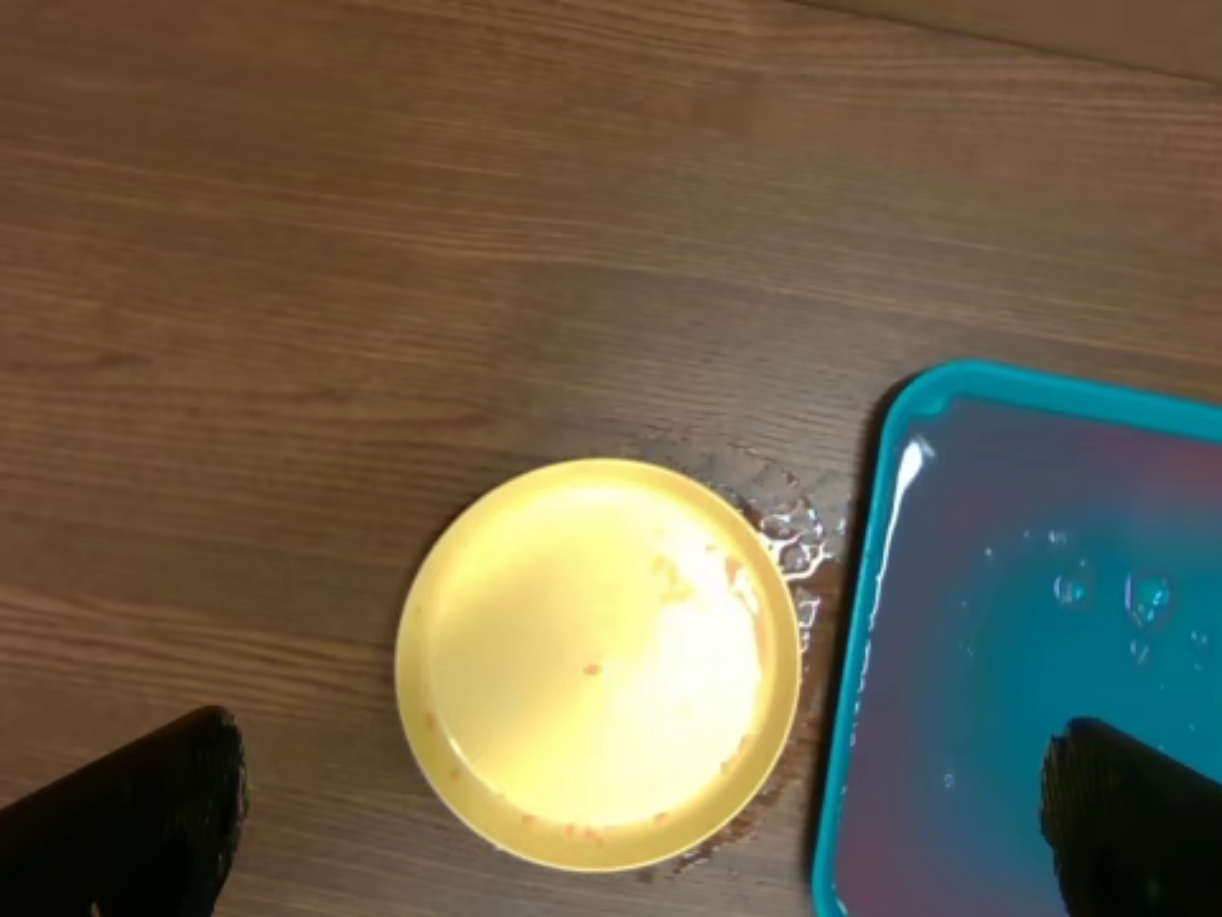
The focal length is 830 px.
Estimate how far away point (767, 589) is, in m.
0.402
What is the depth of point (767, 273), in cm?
43.5
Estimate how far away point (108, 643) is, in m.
0.395
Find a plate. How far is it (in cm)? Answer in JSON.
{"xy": [602, 655], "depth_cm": 40.1}
